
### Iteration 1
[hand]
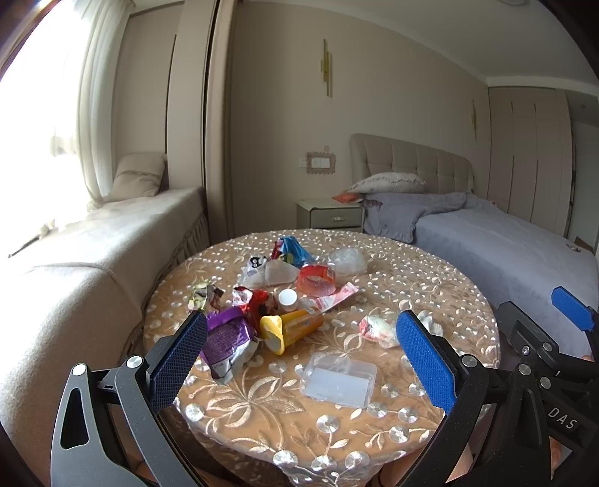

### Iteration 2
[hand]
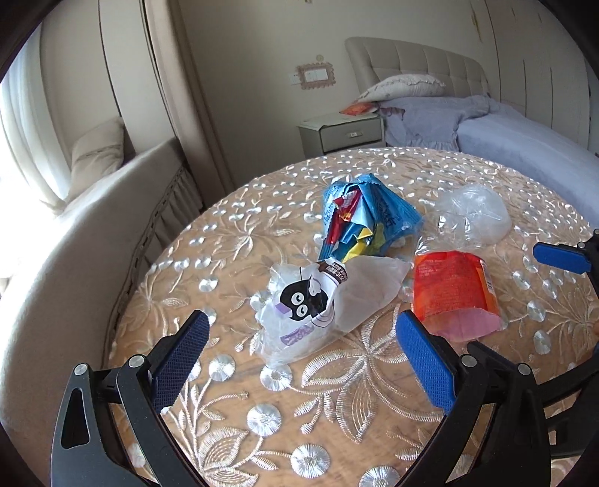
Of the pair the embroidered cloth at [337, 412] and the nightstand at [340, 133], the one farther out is the nightstand.
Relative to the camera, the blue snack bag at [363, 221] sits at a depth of 164 millimeters.
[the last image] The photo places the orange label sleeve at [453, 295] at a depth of 121 millimeters.
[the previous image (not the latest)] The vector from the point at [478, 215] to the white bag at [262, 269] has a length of 1877 millimeters.
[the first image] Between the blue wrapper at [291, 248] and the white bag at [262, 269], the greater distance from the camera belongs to the blue wrapper.
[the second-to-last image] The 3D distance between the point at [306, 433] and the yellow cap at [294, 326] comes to 145 millimeters.
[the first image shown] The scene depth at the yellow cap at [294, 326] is 299 millimeters.
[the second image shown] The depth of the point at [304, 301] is 124 millimeters.
